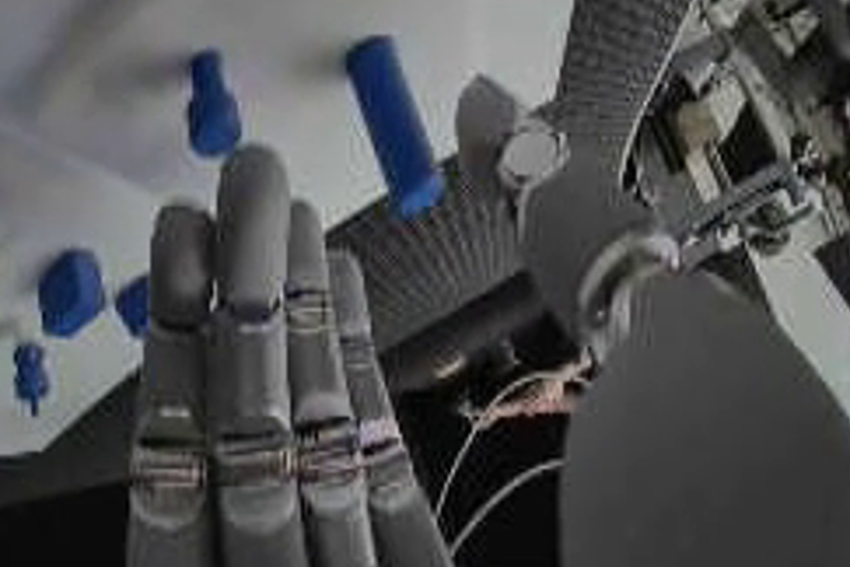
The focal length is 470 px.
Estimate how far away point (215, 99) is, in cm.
9.5
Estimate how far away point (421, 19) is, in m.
0.135
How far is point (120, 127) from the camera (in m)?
0.101
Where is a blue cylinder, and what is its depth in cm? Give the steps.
Position in the image: (383, 99)
Edges: (364, 39), (424, 211)
Apparent size = √((424 - 364)² + (211 - 39)²) = 182 px
Actual size ≈ 4.7 cm
Depth = focal length · actual size / apparent size = 470 · 4.7 / 182 = 12.1 cm
